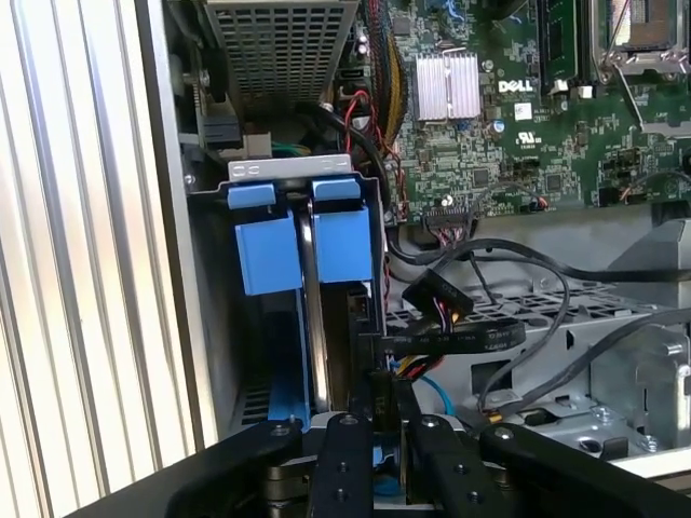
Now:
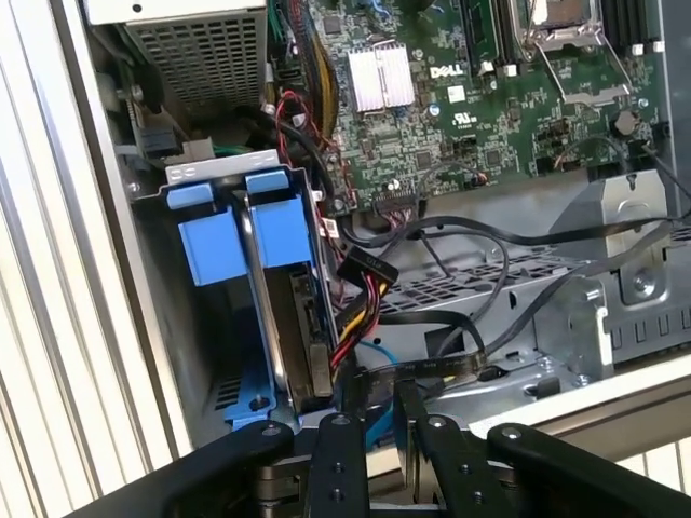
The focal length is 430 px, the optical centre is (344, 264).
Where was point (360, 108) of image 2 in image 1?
[421, 116]
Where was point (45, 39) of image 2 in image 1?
[106, 15]
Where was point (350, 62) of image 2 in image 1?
[417, 67]
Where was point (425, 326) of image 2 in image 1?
[474, 358]
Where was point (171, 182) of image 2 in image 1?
[232, 179]
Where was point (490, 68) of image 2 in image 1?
[564, 88]
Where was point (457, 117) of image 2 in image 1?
[521, 135]
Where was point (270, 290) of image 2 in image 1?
[324, 307]
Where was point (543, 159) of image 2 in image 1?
[607, 189]
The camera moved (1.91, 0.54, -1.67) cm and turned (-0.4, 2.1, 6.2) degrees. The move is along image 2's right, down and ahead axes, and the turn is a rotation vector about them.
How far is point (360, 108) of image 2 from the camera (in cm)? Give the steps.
In image 1: (421, 116)
Lens distortion: small
Without the rotation = (421, 116) rotated by (0.4, -2.1, -6.2) degrees = (389, 107)
Parallax in x = 389 - 360 = 29 px
Pixels from centre = 389 - 344 = 45 px
Depth = (focal length · move right - pixels from centre · move ahead) / parallax = (430 · 1.91 - 45 · (-1.67)) / 29 = (821.3 - (-75.15)) / 29 = 896.45 / 29 = 30.9 cm
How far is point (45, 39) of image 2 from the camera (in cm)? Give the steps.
In image 1: (106, 15)
Lens distortion: small
Without the rotation = (106, 15) rotated by (0.4, -2.1, -6.2) degrees = (57, 34)
Parallax in x = 57 - 45 = 12 px
Pixels from centre = 57 - 344 = -287 px
Depth = (focal length · move right - pixels from centre · move ahead) / parallax = (430 · 1.91 - (-287) · (-1.67)) / 12 = (821.3 - 479.29) / 12 = 342.01 / 12 = 28.5 cm
